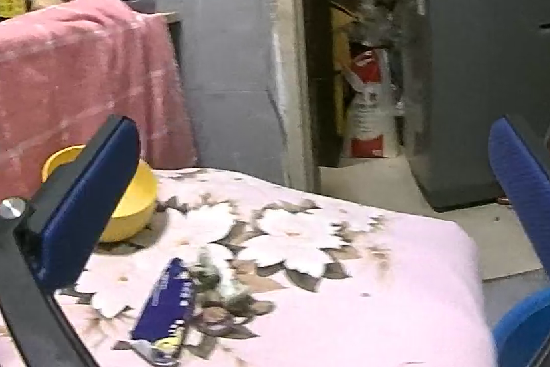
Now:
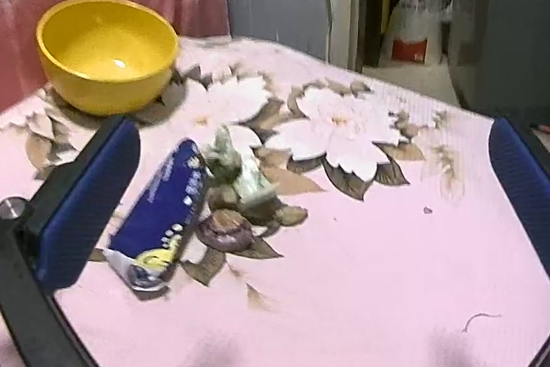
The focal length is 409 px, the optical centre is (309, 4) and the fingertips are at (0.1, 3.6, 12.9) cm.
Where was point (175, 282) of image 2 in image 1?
[184, 359]
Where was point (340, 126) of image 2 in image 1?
[294, 238]
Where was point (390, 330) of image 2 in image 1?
out of view
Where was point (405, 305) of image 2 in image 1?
[351, 361]
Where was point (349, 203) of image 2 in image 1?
[306, 295]
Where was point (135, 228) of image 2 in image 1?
[148, 324]
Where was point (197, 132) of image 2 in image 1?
[182, 251]
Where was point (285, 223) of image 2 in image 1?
[258, 313]
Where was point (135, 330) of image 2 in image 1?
out of view
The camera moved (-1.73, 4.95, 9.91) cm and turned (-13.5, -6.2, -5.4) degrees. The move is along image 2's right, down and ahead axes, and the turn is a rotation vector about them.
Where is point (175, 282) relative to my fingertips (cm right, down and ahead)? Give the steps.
Same point in image 1: (184, 359)
Lens distortion: too large to triangulate
Depth ≈ 18.3 cm
Right of the camera ≈ -7.6 cm
Down from the camera ≈ 15.8 cm
Offset = (right, down, depth) − fingertips = (-7.6, 15.8, 18.3) − (0.1, 3.6, 12.9) = (-7.7, 12.2, 5.4) cm
If I closed now, would that point be between the fingertips? no
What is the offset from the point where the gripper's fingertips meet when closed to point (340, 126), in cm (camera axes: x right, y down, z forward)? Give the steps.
Same point in image 1: (294, 238)
Lens distortion: too large to triangulate
Depth ≈ 32.9 cm
Right of the camera ≈ 2.6 cm
Down from the camera ≈ 10.1 cm
Offset = (right, down, depth) − fingertips = (2.6, 10.1, 32.9) − (0.1, 3.6, 12.9) = (2.5, 6.5, 20.0) cm
If I closed now, would that point be between the fingertips? no
